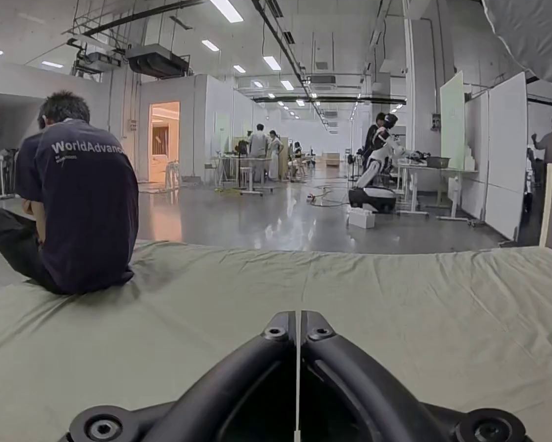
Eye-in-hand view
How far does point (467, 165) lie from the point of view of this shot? 3185 mm
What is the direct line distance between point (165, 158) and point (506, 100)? 7664 mm
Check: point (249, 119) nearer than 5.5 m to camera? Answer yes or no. No
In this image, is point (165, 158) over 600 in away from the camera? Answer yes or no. No
